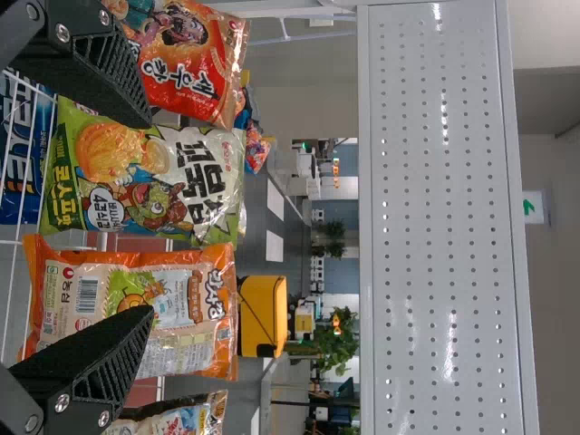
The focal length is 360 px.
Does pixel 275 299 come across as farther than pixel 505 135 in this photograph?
Yes

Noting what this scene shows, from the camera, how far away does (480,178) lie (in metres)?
0.416

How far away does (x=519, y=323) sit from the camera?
0.392m

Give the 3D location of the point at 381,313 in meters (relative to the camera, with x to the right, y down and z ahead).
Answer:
(0.101, 0.113, 0.412)

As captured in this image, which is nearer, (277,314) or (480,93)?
(480,93)

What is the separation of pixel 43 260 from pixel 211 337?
0.626ft

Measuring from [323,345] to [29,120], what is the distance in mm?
7981

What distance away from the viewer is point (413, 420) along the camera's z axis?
1.288 ft

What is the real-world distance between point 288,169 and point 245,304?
368.0 centimetres

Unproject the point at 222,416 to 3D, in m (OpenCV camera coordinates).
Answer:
(-0.084, 0.238, 0.418)

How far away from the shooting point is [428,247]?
1.357 ft

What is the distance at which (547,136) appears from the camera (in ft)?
7.282

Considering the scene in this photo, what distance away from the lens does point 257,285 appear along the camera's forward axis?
338.8cm

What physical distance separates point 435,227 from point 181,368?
33.0 centimetres

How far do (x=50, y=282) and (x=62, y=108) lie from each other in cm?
19.0

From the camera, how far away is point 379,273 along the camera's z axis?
16.56 inches

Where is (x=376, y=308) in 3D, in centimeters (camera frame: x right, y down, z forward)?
(9.6, 10.8, 41.4)

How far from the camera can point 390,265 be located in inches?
16.48

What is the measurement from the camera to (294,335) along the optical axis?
25.522 ft

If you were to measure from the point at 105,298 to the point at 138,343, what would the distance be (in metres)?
0.249

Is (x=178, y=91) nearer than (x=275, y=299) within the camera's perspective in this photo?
Yes
